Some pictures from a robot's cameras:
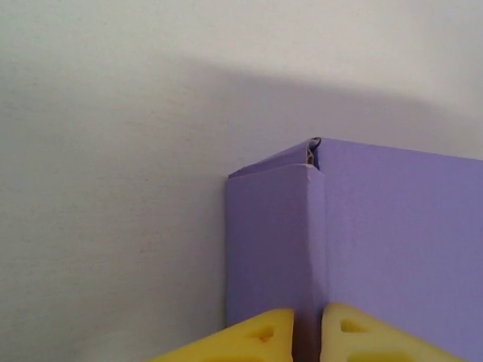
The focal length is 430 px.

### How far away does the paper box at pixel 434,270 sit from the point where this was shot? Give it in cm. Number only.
12.0

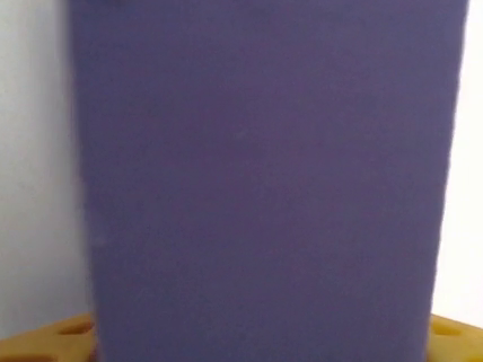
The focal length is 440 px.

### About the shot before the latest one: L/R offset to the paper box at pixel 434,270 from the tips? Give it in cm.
right: 3.6

